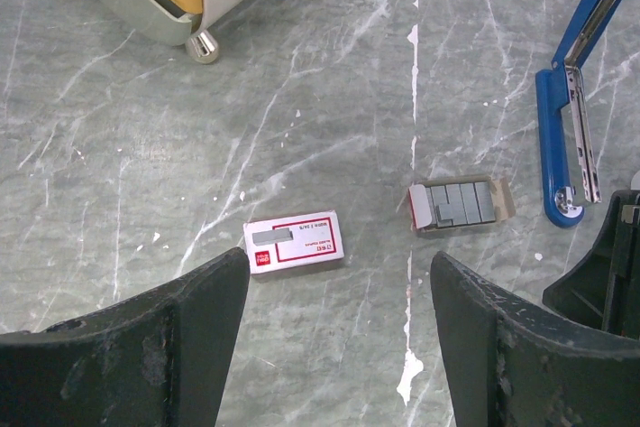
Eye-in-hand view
Query: State the lateral offset of the little red-and-white box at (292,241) with respect to the gripper tips.
Result: 1.6 inches to the left
Query: How much more forward travel do the fingers need to be level with the little red-and-white box?
Result: ~3.2 inches
